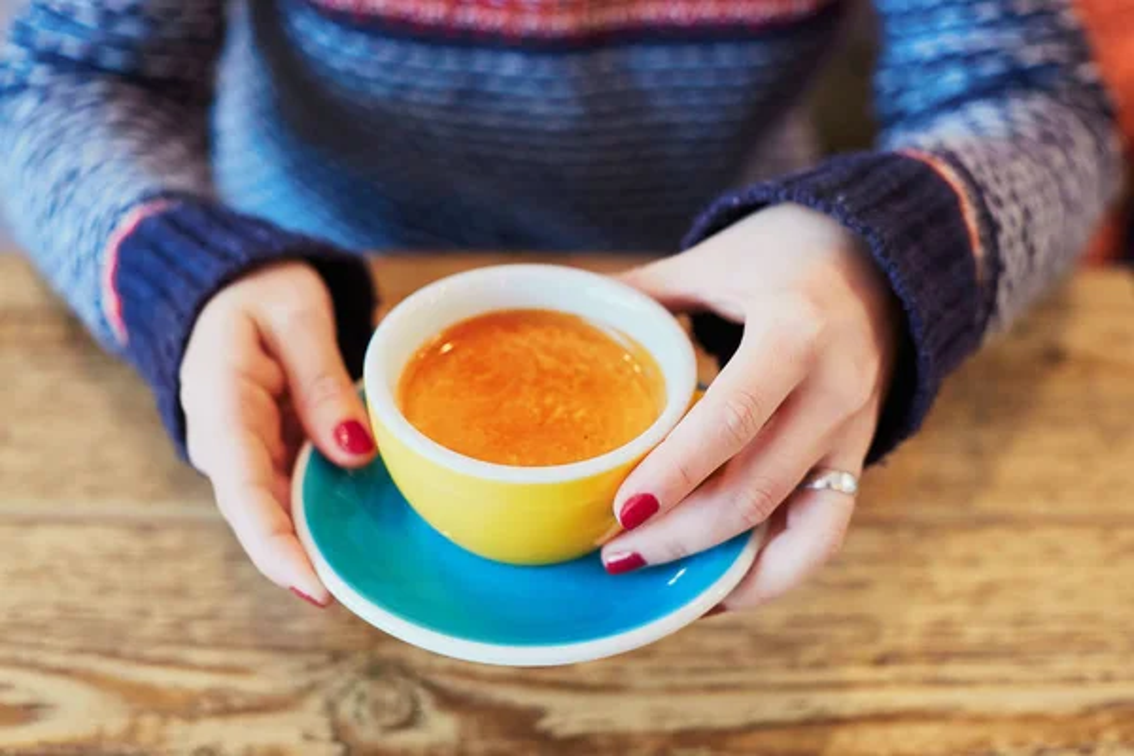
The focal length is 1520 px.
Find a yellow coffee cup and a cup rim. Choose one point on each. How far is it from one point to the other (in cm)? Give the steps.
Yellow coffee cup: at (503, 488), depth ≈ 45.2 cm
Cup rim: at (511, 473), depth ≈ 45.2 cm
Gap in the image plane ≈ 0.5 cm
Depth gap = 45.2 - 45.2 = 0.0 cm
Straight-line distance = √(gap in the image plane² + depth gap²) = √(0.5² + 0.0²) = 0.5 cm
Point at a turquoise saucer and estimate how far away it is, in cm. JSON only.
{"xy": [490, 590], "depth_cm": 48.6}
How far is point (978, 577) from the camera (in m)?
0.558
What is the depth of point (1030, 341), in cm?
66.8
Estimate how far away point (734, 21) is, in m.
0.669
